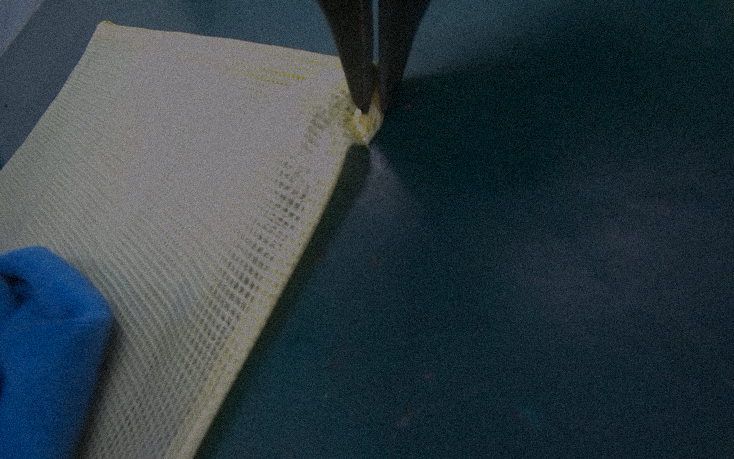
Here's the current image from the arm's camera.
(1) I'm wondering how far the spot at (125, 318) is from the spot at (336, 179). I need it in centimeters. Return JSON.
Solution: {"value_cm": 11.1}
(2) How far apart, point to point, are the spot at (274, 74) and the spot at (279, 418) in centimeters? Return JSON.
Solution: {"value_cm": 12.4}
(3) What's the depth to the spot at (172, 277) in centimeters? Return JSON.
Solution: {"value_cm": 10.6}
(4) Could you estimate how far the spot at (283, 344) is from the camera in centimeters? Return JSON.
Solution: {"value_cm": 7.9}
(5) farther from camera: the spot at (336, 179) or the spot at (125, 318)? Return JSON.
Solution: {"value": "spot at (125, 318)"}
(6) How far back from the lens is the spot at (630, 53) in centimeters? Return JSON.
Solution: {"value_cm": 6.7}
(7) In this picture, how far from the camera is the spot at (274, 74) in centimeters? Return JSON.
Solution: {"value_cm": 11.4}
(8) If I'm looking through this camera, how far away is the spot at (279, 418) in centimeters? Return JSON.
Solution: {"value_cm": 7.3}
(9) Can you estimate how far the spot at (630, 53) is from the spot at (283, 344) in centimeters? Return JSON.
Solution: {"value_cm": 12.1}
